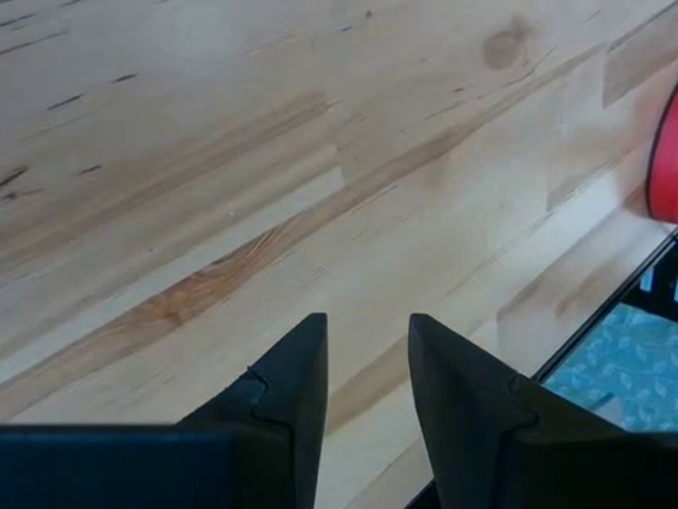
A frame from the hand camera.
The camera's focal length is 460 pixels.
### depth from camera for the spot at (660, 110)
about 36.2 centimeters

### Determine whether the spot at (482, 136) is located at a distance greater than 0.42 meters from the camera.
nope

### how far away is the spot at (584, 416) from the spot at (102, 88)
about 13.3 centimeters

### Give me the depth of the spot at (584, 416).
about 6.2 centimeters

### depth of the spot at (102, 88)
about 12.3 centimeters

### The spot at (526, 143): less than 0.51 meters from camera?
yep

